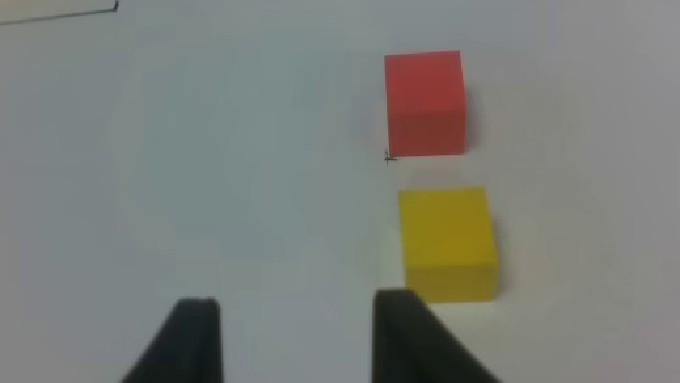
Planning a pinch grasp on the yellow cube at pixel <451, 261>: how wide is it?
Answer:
0.040 metres
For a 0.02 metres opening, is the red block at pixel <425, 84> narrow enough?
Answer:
No
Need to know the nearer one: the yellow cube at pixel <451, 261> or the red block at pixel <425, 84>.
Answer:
The yellow cube
